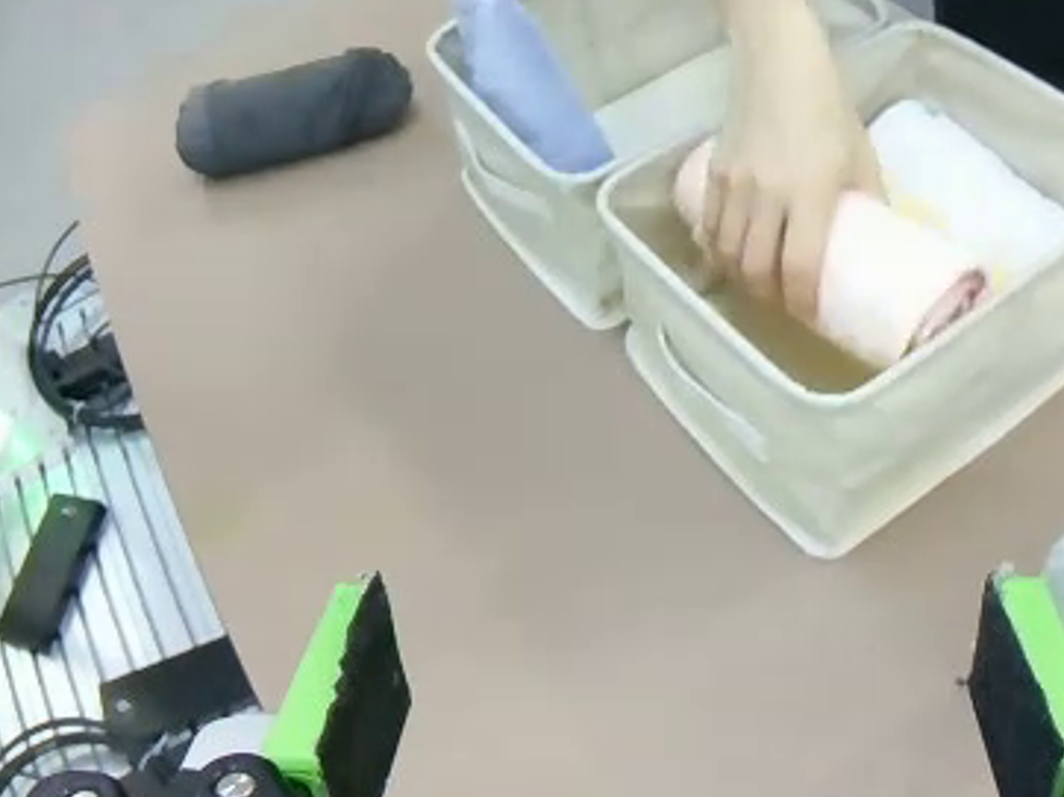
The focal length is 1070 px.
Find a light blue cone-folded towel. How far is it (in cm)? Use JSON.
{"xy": [527, 63], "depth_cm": 72.0}
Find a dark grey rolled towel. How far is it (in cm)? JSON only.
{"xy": [292, 116], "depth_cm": 85.7}
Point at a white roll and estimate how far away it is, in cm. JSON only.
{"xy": [977, 177], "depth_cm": 68.8}
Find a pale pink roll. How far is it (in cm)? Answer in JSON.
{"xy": [874, 274], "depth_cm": 55.7}
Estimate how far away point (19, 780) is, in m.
0.672
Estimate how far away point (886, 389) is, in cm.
50.9
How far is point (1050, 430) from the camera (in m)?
0.646
